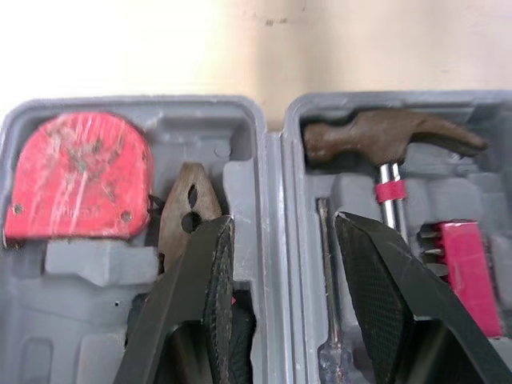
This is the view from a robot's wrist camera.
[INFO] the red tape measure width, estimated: 58 millimeters.
